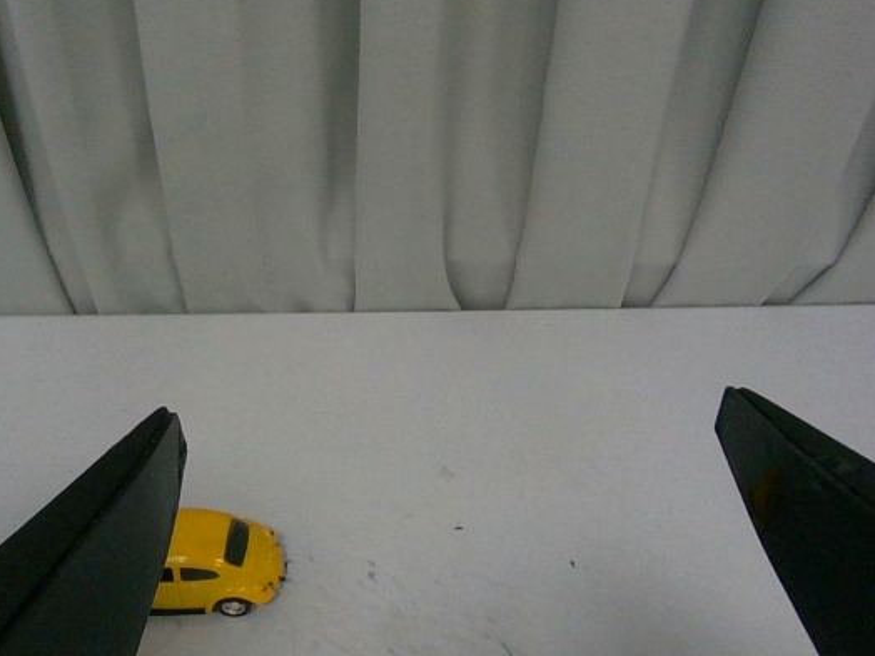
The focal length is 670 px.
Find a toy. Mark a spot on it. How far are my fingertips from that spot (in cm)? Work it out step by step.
Where the fingertips would meet: at (420, 412), depth ≈ 10.0 cm
Toy: at (224, 568), depth ≈ 31.9 cm
Ahead = object depth - fingertip depth = 31.9 - 10.0 = 21.9 cm
Right of the fingertips ≈ -7.7 cm
Down from the fingertips ≈ 12.5 cm
Straight-line distance = sqrt(ahead^2 + right^2 + down^2) = sqrt(21.9^2 + (-7.7)^2 + 12.5^2) = 26.4 cm
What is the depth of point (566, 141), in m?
0.450
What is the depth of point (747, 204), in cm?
48.6
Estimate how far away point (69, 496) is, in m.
0.078
